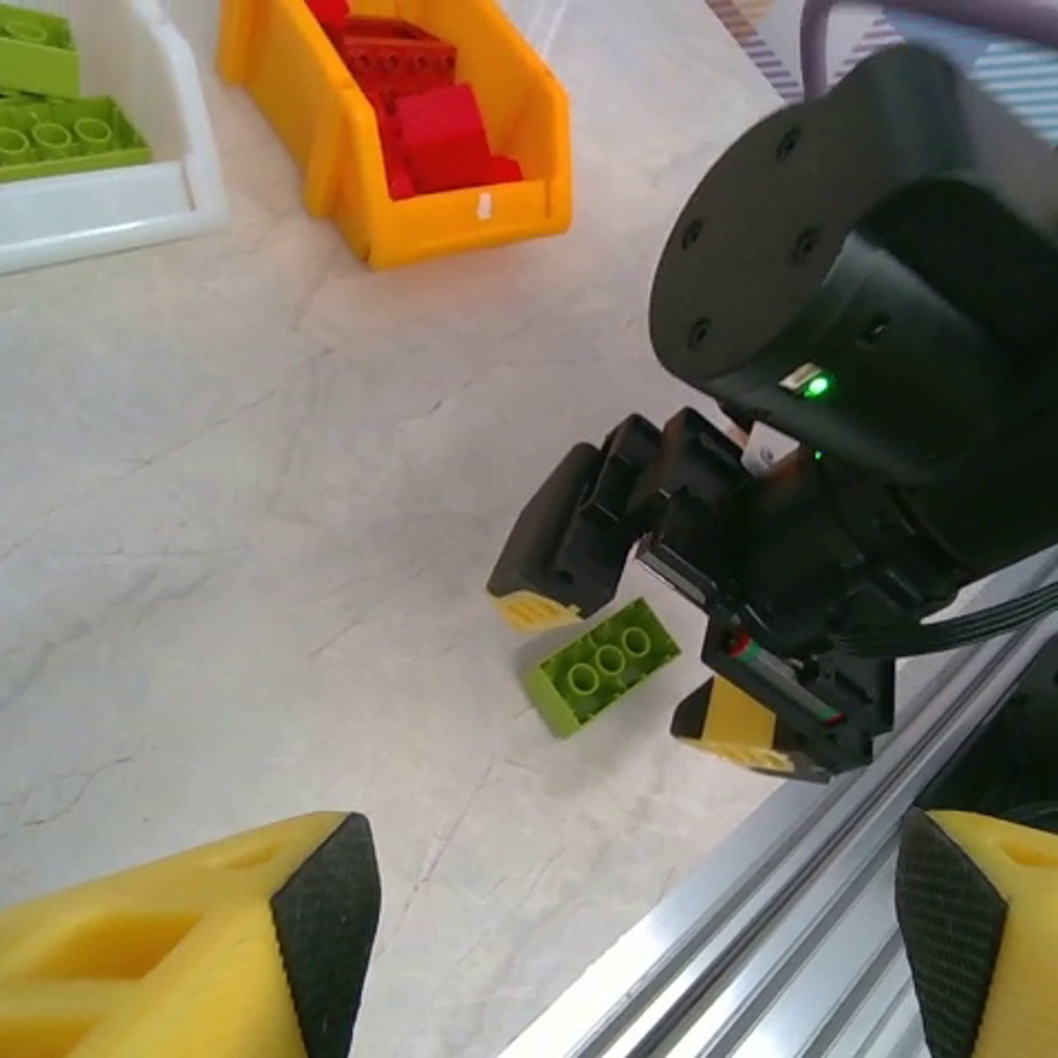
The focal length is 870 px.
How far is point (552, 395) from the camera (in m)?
0.443
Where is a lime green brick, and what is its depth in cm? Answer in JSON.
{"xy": [9, 142], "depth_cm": 34.5}
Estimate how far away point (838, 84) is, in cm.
15.3
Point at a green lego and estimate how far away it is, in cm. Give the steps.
Location: (627, 649)
Edge pixels: (538, 711), (660, 624)
Size in pixels = √((660 - 538)² + (711 - 624)²) = 150 px
True size ≈ 6.7 cm
Distance from the camera = focal length · true size / size in pixels = 870 · 6.7 / 150 = 38.9 cm
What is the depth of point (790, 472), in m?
0.239
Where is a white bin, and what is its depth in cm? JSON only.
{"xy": [137, 60], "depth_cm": 34.2}
